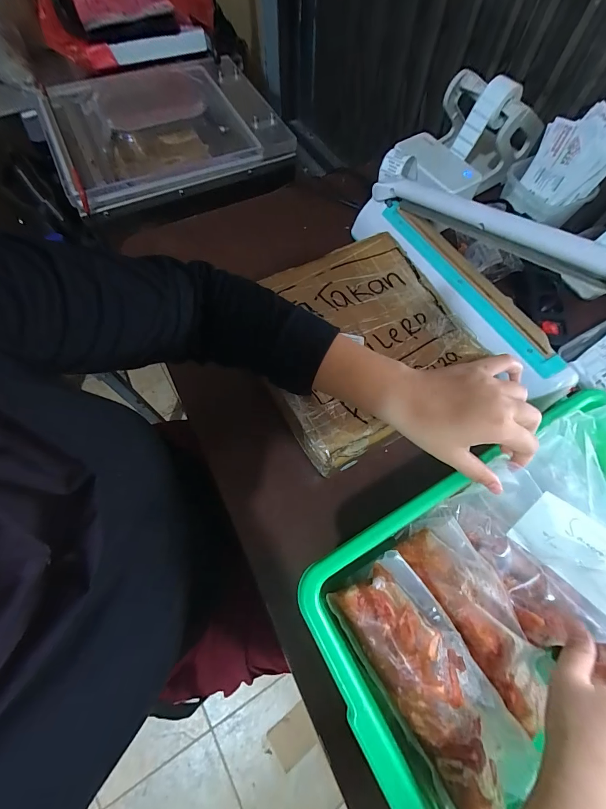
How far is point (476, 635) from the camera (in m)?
0.31
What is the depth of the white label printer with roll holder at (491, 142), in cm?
57.8
